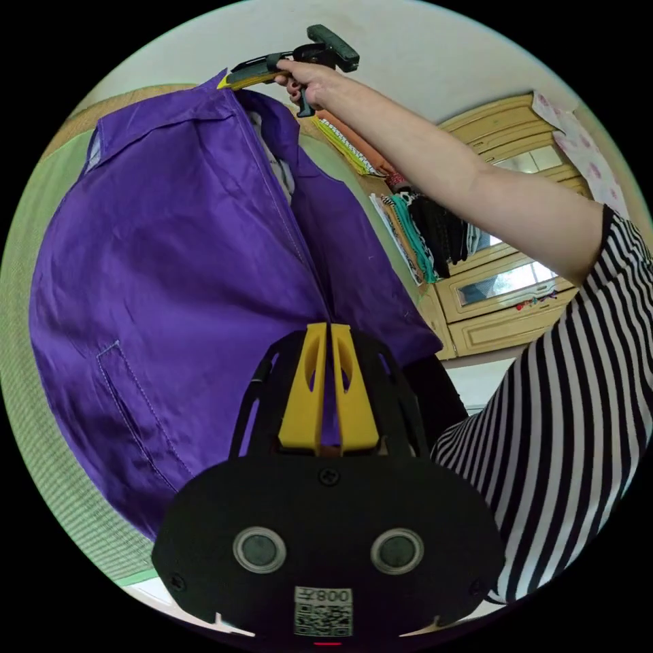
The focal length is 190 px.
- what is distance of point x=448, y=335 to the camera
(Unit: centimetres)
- Approximately 143.9 cm.
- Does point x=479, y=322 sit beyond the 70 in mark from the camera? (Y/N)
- N.
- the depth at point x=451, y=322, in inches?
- Around 54.1 in.
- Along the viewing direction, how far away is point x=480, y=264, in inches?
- Estimated at 42.4 in.
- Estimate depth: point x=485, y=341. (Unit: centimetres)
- Its depth is about 126.3 cm.
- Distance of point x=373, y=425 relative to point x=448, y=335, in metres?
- About 1.687 m.
